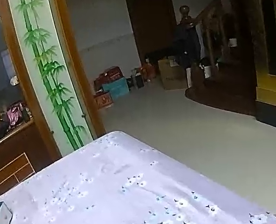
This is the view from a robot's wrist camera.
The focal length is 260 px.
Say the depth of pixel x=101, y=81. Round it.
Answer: 4.61 m
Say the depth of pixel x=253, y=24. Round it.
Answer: 1.92 m
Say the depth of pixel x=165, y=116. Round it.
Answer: 3.01 m
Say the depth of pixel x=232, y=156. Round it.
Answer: 1.83 m
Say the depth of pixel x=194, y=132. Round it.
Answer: 2.40 m
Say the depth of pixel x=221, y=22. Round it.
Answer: 3.23 m
